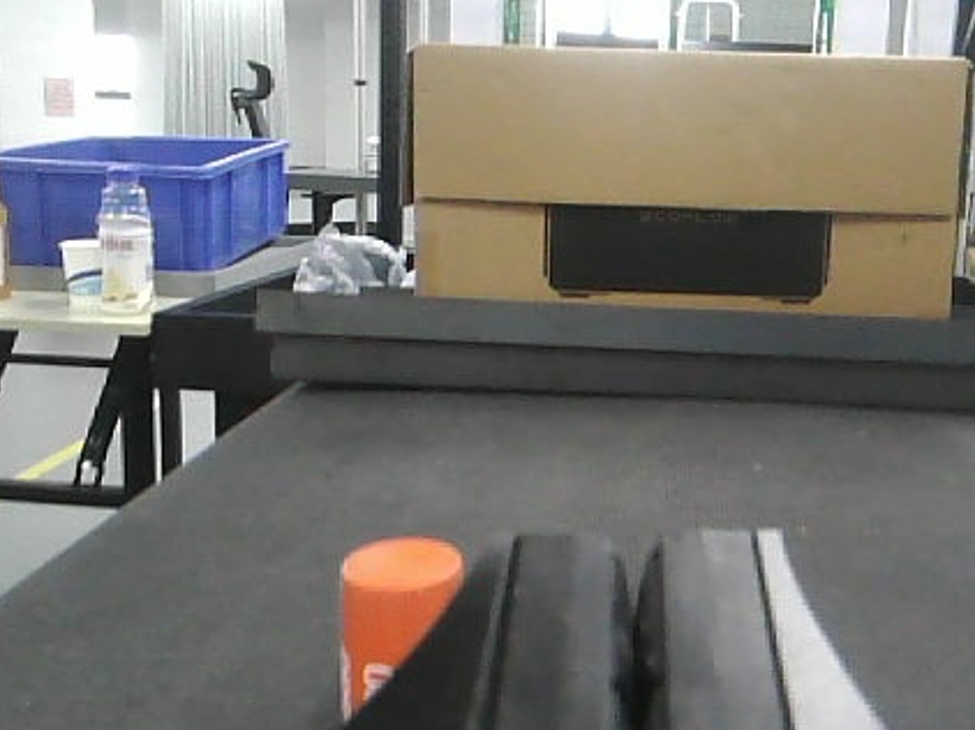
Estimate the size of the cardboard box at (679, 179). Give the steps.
Physical span ≈ 46.6 cm
Opposite edges: (415, 170), (960, 189)
Apparent span = √((960 - 415)² + (189 - 170)²) = 545 px
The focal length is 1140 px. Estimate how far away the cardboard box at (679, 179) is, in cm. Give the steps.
Depth = focal length · physical span / apparent span = 1140 · 46.6 / 545 = 97.5 cm
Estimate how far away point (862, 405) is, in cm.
96.8
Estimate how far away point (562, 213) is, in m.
0.97
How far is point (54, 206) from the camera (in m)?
1.60
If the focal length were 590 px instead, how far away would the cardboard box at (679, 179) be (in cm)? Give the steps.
Depth = focal length · physical span / apparent span = 590 · 46.6 / 545 = 50.4 cm
